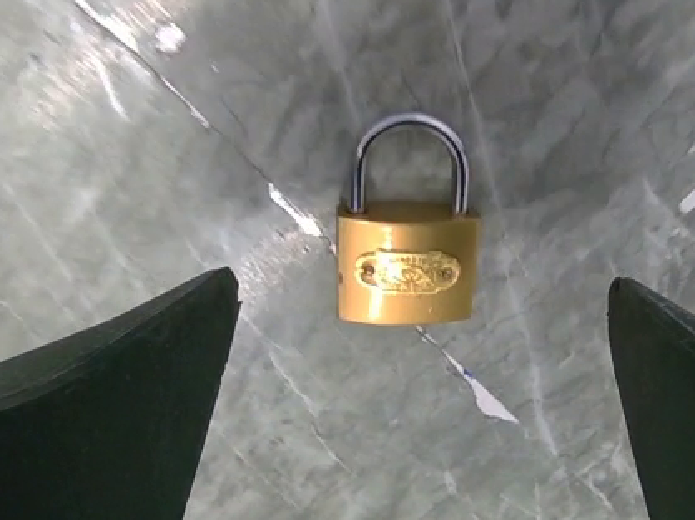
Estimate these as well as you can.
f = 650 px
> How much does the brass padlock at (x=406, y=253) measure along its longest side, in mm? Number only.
56
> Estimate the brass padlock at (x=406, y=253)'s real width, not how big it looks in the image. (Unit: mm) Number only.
36
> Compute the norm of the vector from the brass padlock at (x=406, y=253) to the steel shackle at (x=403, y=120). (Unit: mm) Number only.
34
